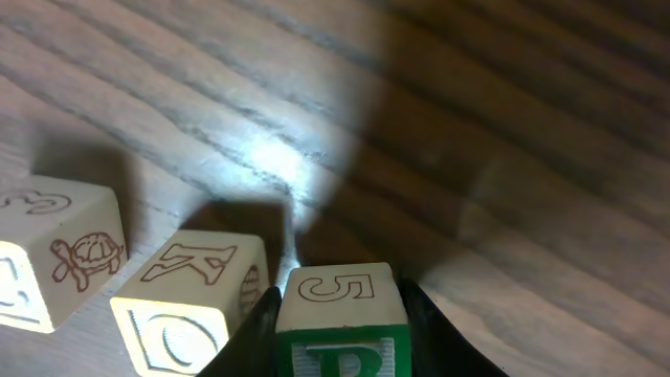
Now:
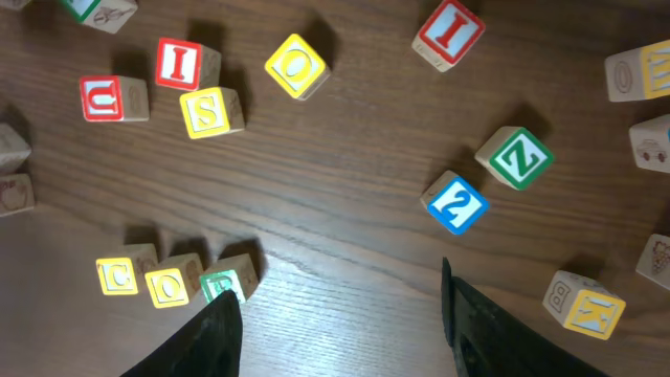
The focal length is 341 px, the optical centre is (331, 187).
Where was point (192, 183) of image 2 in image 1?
[249, 37]
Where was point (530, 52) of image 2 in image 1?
out of view
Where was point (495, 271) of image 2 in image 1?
out of view
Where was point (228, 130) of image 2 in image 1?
out of view
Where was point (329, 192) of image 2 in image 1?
out of view
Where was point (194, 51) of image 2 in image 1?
out of view
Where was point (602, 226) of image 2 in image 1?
out of view
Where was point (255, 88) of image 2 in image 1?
out of view
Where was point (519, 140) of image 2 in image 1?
out of view
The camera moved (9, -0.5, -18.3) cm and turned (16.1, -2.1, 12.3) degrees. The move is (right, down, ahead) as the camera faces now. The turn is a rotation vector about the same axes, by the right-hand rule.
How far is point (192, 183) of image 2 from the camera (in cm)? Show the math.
Same point in image 1: (249, 37)
Lens distortion: small
With the camera's turn undone = (249, 37) rotated by (-16.1, 2.1, -12.3) degrees = (249, 159)
Shift in x = 249 − 192 = 57 px
Pixels from centre = 249 − 331 = -82 px
Depth = (focal length × move right − pixels from centre × move ahead) / shift = (341 × 9 − (-82) × (-18.3)) / 57 = (3069 − 1500.6) / 57 = 1568.4 / 57 = 27.5 cm
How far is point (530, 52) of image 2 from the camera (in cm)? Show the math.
Same point in image 1: out of view, so can't triangulate
Depth ≈ 22.4 cm
